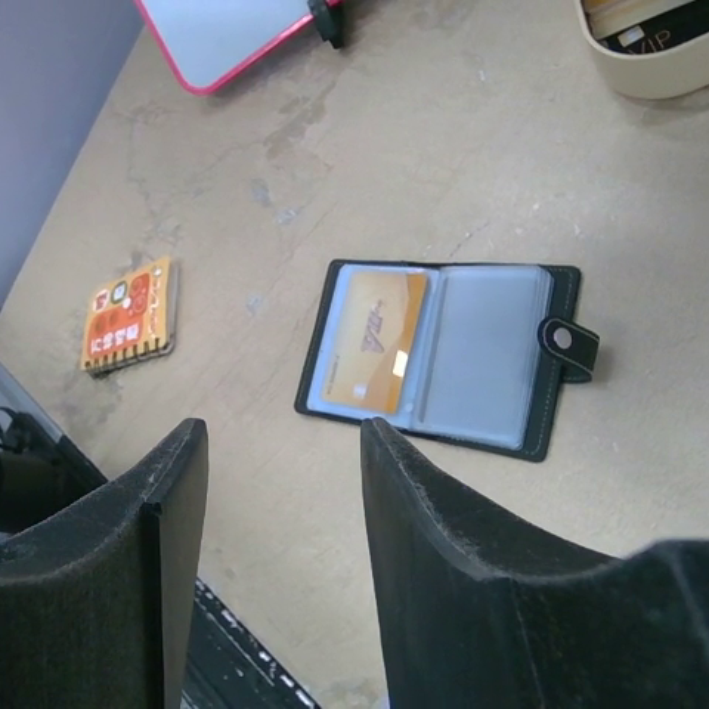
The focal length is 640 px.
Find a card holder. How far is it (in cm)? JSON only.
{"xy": [492, 347], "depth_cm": 34.2}
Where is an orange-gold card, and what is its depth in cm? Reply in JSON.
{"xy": [384, 296], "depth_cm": 39.1}
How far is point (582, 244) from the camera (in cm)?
33.7
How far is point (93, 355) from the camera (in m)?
0.552
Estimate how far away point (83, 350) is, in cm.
56.2
